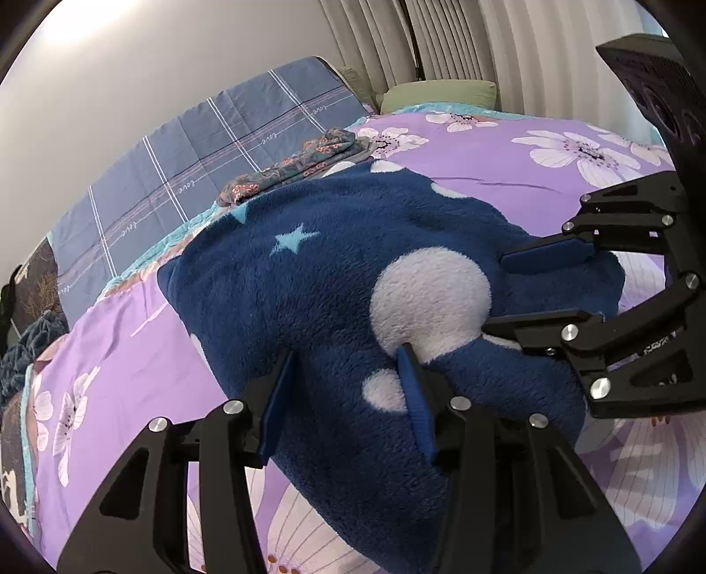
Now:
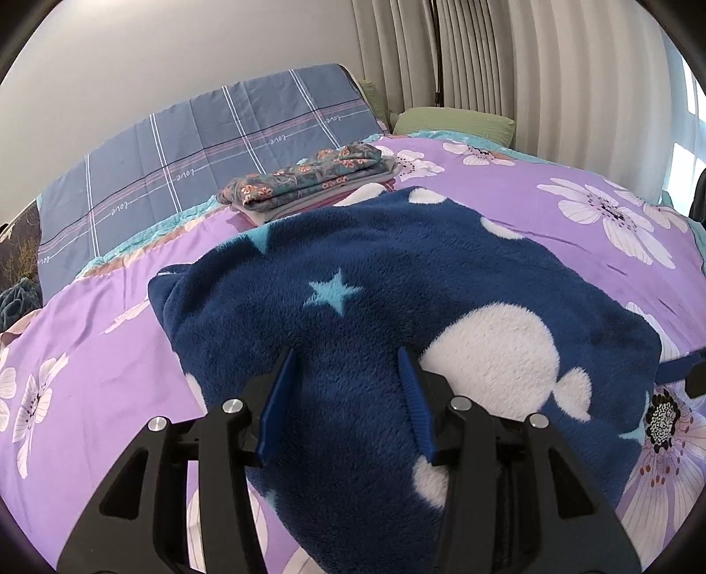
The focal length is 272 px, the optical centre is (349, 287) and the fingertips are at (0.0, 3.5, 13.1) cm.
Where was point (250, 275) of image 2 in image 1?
[233, 242]
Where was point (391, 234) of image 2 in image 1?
[350, 197]
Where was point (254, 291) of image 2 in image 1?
[235, 252]
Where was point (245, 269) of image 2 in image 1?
[228, 238]
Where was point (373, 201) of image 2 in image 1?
[339, 174]
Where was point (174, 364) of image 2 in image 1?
[190, 347]
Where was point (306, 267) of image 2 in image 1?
[276, 226]
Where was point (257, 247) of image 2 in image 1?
[238, 220]
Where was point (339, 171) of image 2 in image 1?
[318, 158]
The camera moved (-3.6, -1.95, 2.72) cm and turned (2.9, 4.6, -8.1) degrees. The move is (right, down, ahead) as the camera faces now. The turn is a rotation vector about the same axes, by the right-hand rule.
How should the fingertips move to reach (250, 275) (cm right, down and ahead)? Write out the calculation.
In image 1: (233, 242)
Lens distortion: too large to triangulate
Estimated depth: about 15.0 cm
Right of the camera: about -5.7 cm
Down from the camera: about -0.7 cm
From the fingertips = (right, down, depth) - fingertips = (-5.7, -0.7, 15.0) - (0.0, 3.5, 13.1) = (-5.7, -4.2, 1.9) cm
Between the fingers? no
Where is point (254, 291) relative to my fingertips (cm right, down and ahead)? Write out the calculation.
In image 1: (235, 252)
Lens distortion: too large to triangulate
Estimated depth: about 14.0 cm
Right of the camera: about -5.1 cm
Down from the camera: about 0.2 cm
From the fingertips = (right, down, depth) - fingertips = (-5.1, 0.2, 14.0) - (0.0, 3.5, 13.1) = (-5.1, -3.3, 0.9) cm
Between the fingers? no
